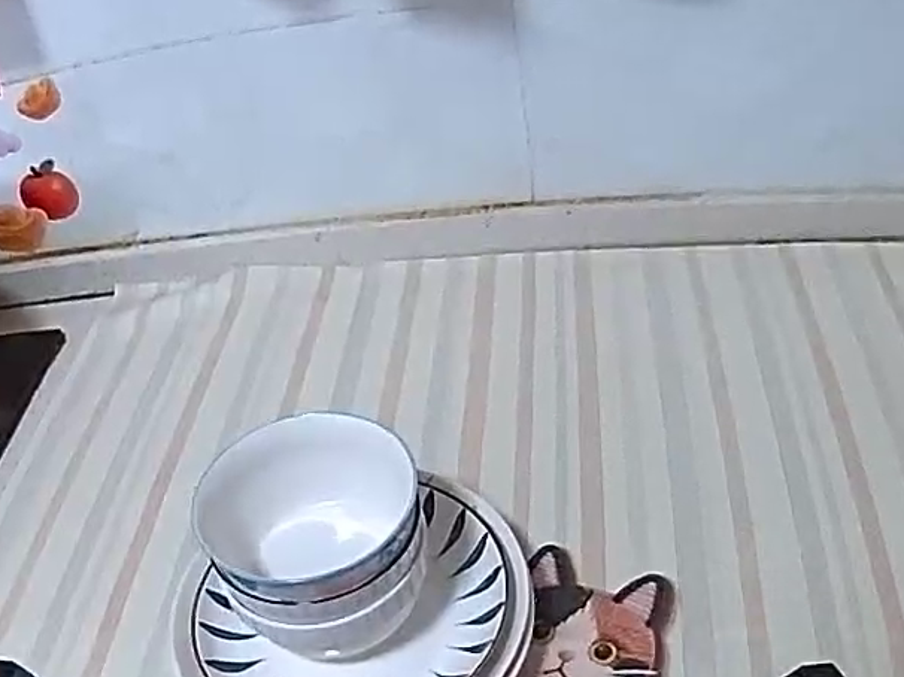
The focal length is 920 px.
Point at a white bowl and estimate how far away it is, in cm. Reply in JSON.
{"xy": [306, 513], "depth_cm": 50.9}
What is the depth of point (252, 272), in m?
0.86
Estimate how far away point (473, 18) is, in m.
0.68
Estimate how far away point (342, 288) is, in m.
0.81
